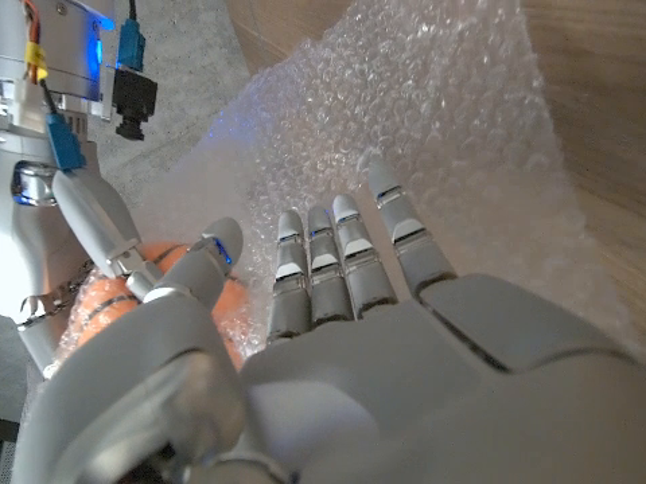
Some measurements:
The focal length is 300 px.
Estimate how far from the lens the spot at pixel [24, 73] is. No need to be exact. 0.15 meters.
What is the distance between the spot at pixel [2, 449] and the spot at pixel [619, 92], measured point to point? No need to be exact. 1.89 meters.
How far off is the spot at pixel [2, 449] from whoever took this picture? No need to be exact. 1.05 meters.
